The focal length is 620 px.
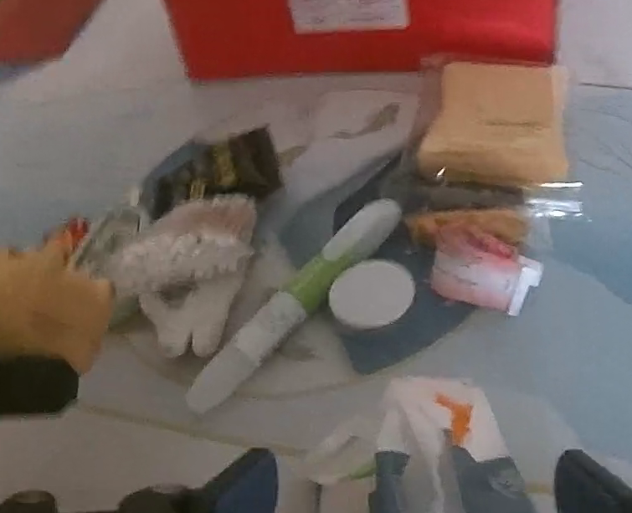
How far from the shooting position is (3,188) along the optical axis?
45.1cm

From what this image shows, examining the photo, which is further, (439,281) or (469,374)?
(439,281)

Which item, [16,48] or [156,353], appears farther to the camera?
[16,48]

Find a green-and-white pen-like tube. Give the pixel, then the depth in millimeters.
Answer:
(298, 305), 282 millimeters

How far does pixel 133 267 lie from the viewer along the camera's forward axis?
0.281 metres

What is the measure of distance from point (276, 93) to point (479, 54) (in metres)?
0.146

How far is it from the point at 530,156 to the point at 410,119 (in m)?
0.101

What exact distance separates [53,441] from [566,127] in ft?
1.103

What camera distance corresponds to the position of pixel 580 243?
290mm

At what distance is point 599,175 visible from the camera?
320mm

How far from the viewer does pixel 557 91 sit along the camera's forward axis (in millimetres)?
345

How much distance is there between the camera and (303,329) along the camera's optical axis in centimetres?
29.0

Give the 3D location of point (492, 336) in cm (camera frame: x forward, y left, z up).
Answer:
(26.4, -7.7, -3.5)

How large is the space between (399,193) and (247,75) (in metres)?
0.192

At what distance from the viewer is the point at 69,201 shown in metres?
0.411

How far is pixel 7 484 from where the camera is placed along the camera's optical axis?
266 mm

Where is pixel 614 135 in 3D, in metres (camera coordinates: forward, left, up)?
(0.341, -0.177, 0.076)

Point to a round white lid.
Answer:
[373,292]

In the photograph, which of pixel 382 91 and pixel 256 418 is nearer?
pixel 256 418
